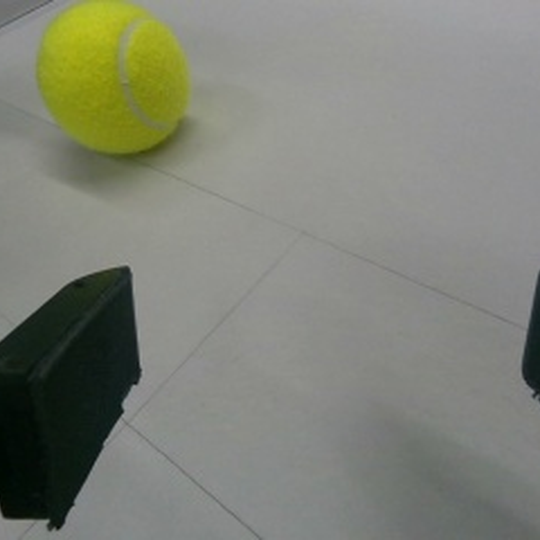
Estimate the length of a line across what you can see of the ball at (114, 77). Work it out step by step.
Real span ~ 6.3 cm
Edges: (37, 77), (187, 77)
Span in pixels = 187 - 37 = 150 px
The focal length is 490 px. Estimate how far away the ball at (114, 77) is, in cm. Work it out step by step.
Depth = focal length * real span / span in pixels = 490 * 6.3 / 150 = 20.6 cm
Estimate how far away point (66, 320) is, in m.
0.075
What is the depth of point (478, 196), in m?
0.191
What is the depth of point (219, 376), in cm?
15.6
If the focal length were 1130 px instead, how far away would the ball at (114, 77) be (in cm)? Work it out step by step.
Depth = focal length * real span / span in pixels = 1130 * 6.3 / 150 = 47.5 cm
